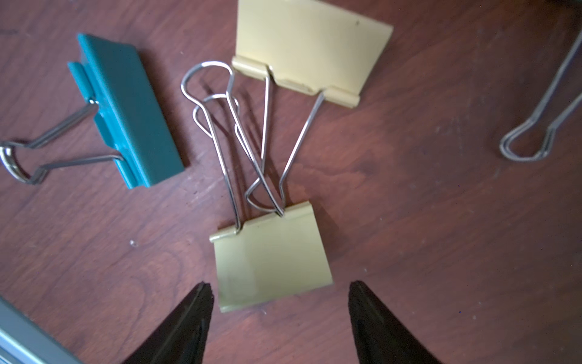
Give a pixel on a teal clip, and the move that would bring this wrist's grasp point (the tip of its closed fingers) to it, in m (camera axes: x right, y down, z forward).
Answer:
[126,110], offset (-0.057, -0.074, -0.021)

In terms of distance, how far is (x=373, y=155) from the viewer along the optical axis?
0.095m

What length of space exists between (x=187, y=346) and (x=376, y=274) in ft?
0.312

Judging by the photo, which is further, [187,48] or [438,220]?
[438,220]

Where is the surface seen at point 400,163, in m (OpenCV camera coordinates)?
(0.056, -0.007, 0.096)

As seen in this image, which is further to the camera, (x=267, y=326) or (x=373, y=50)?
(x=267, y=326)

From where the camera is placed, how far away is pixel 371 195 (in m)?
0.100

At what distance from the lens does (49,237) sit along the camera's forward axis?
103mm

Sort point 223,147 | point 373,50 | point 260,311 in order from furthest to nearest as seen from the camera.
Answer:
point 260,311 > point 223,147 > point 373,50

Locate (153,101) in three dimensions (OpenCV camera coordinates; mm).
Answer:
(-53, -30, 84)

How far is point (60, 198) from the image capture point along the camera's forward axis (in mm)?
98

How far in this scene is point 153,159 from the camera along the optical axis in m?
0.080

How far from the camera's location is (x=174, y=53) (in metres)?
0.082

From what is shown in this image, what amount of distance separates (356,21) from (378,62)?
0.022 meters

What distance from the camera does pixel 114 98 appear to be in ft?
0.232

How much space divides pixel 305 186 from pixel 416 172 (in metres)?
0.054

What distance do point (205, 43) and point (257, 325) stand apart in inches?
5.45

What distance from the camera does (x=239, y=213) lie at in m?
0.102
